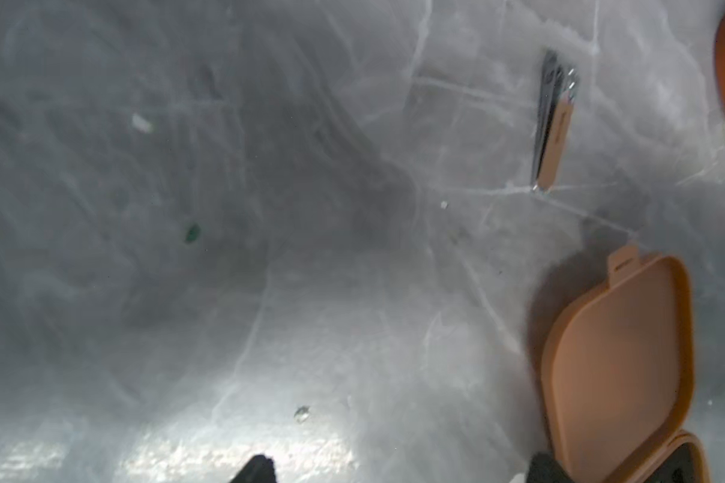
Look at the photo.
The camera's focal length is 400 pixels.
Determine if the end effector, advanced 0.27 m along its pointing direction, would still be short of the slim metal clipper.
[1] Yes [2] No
[2] No
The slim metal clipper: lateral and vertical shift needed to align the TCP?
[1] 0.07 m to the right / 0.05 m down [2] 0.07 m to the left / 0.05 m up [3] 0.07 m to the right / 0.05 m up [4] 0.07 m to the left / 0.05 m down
[3] 0.07 m to the right / 0.05 m up
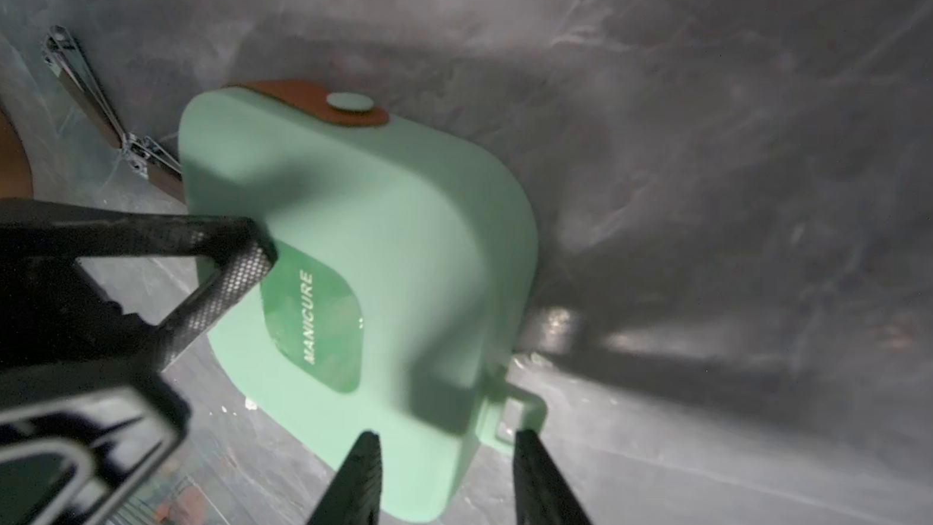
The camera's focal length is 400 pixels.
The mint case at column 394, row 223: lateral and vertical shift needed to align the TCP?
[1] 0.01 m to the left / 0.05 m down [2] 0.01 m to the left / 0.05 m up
[2] 0.01 m to the left / 0.05 m up
